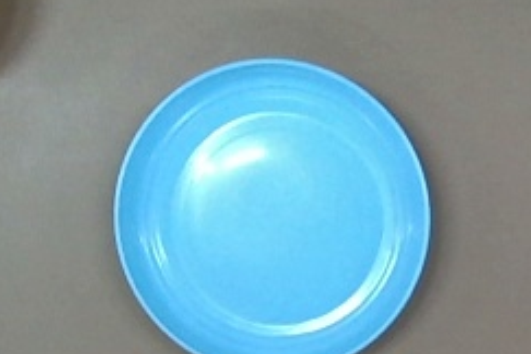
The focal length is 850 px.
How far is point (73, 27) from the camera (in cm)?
54.4
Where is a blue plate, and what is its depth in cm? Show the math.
Pixel: (274, 208)
Opposite edges: (160, 105), (383, 328)
Apparent size = √((383 − 160)² + (328 − 105)²) = 315 px
True size ≈ 19.8 cm
Depth = focal length × true size ÷ apparent size = 850 × 19.8 ÷ 315 = 53.4 cm
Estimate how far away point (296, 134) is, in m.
0.540
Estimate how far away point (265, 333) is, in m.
0.551
